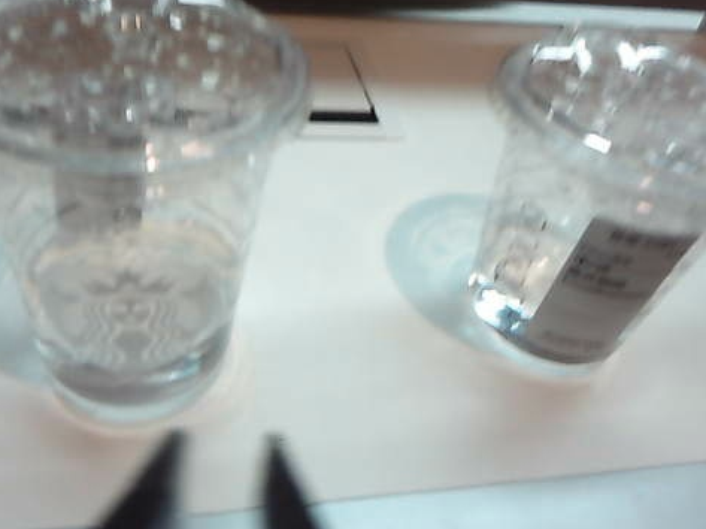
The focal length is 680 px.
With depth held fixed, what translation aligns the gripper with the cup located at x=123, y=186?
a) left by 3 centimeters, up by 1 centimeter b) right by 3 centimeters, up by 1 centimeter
a) left by 3 centimeters, up by 1 centimeter
